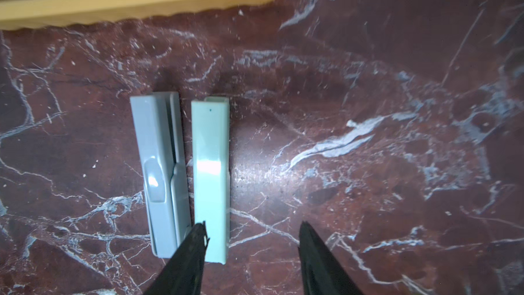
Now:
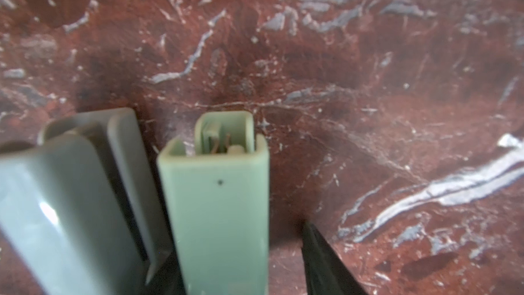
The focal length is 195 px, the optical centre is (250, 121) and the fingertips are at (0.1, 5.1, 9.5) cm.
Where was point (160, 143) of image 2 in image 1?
[187, 109]
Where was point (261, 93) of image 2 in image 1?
[234, 90]
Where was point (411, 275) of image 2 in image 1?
[314, 201]
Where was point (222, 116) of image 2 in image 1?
[216, 98]
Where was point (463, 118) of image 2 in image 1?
[327, 110]
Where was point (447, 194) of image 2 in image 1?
[326, 150]
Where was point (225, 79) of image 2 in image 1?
[219, 83]
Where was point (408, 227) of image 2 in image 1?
[308, 169]
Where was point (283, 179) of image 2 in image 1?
[242, 133]
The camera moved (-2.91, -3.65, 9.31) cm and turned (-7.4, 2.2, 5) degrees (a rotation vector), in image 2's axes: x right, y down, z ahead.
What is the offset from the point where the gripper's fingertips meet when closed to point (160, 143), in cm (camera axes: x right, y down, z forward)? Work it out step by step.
Same point in image 1: (187, 109)
Lens distortion: small
Corrected for the turn = (187, 109) rotated by (7.4, -2.2, -5) degrees = (176, 89)
Parallax in y = 89 − 143 = -54 px
Pixels from centre = 89 − 121 = -32 px
Depth = (focal length × move down − pixels from centre × move ahead) / parallax = (195 × (-3.65) − (-32) × 9.31) / (-54) = (-711.75 − (-297.92)) / (-54) = -413.83 / (-54) = 7.7 cm
Right of the camera = (x − centre x) × depth / focal length = (160 − 250) × 7.7 / 195 = -3.6 cm
Down from the camera = (y − centre y) × depth / focal length = (143 − 121) × 7.7 / 195 = 0.9 cm
From the fingertips = (right, down, depth) − fingertips = (-3.6, 0.9, 7.7) − (0.1, 5.1, 9.5) = (-3.7, -4.2, -1.8) cm
Between the fingers? no
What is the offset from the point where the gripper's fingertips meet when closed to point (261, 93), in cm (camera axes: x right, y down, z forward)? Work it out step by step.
Same point in image 1: (234, 90)
Lens distortion: small
Corrected for the turn = (234, 90) rotated by (7.4, -2.2, -5) degrees = (222, 65)
Parallax in x = 222 − 261 = -39 px
Pixels from centre = 222 − 250 = -28 px
Depth = (focal length × move right − pixels from centre × move ahead) / parallax = (195 × (-2.91) − (-28) × 9.31) / (-39) = (-567.45 − (-260.68)) / (-39) = -306.77 / (-39) = 7.9 cm
Right of the camera = (x − centre x) × depth / focal length = (261 − 250) × 7.9 / 195 = 0.4 cm
Down from the camera = (y − centre y) × depth / focal length = (93 − 121) × 7.9 / 195 = -1.1 cm
From the fingertips = (right, down, depth) − fingertips = (0.4, -1.1, 7.9) − (0.1, 5.1, 9.5) = (0.3, -6.2, -1.6) cm
Between the fingers? no
